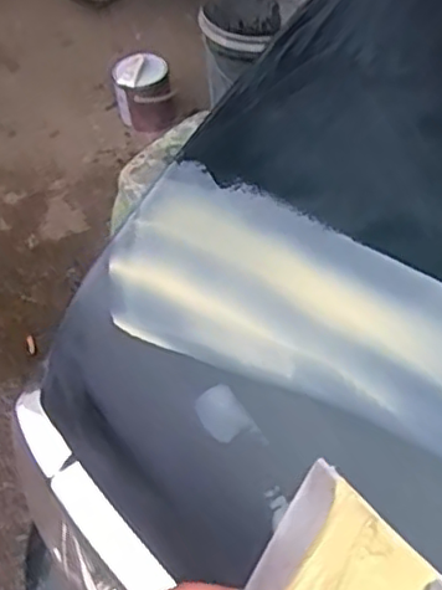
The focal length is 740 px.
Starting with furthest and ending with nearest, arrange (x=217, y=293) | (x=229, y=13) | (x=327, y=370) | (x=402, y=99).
(x=229, y=13) > (x=402, y=99) > (x=217, y=293) > (x=327, y=370)

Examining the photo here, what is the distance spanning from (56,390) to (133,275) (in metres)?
0.083

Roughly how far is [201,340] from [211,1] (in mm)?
1591

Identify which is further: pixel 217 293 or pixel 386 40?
pixel 386 40

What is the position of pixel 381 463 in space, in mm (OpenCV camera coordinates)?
(75, 79, 344)

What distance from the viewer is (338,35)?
0.509 metres

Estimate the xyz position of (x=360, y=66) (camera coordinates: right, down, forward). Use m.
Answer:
(0.093, -0.152, 0.490)

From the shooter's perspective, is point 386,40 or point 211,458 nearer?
point 211,458

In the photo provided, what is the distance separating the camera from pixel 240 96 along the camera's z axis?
19.71 inches

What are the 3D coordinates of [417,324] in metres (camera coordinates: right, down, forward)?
(0.098, 0.015, 0.368)

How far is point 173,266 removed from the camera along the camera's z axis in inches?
16.85

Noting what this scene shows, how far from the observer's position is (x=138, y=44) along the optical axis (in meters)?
2.068

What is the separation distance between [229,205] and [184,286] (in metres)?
0.061

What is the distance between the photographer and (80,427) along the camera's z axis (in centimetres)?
43.9

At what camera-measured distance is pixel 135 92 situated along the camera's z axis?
6.115 feet

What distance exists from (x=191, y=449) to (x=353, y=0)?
0.345 m

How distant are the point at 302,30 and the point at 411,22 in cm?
7.5

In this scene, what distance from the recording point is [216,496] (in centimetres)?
37.9

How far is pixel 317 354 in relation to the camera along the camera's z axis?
1.236ft

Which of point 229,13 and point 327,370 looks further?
point 229,13

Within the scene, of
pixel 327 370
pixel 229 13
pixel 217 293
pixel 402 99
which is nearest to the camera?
pixel 327 370

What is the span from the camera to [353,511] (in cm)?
20.1

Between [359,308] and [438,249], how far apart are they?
5.6cm
